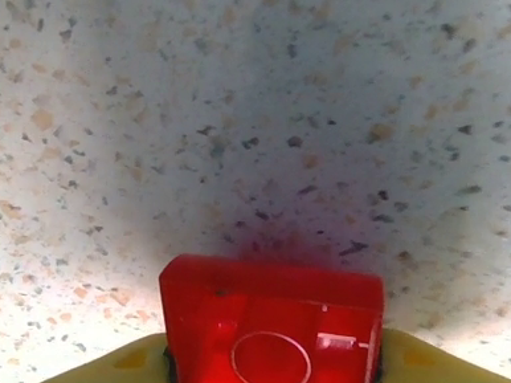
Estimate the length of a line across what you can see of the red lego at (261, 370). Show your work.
Physical size ~ 3.0 cm
Opposite edges: (176, 370), (375, 370)
Apparent size = 375 - 176 = 199 px
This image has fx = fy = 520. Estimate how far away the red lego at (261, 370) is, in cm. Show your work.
Distance from the camera = focal length * physical size / apparent size = 520 * 3.0 / 199 = 7.8 cm
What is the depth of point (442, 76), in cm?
7.8
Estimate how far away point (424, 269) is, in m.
0.092
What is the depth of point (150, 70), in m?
0.088
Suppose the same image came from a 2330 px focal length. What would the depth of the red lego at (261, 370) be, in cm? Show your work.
Distance from the camera = focal length * physical size / apparent size = 2330 * 3.0 / 199 = 35.1 cm
